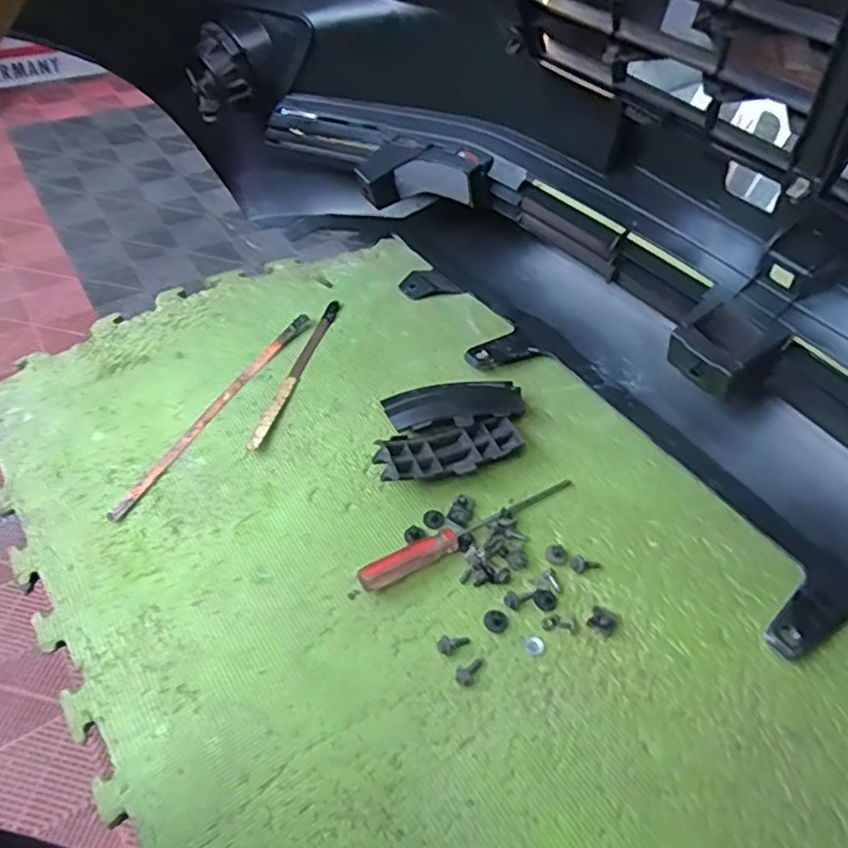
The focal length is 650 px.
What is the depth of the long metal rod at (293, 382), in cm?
72.7
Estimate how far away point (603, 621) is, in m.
0.540
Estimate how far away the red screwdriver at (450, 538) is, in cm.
59.7
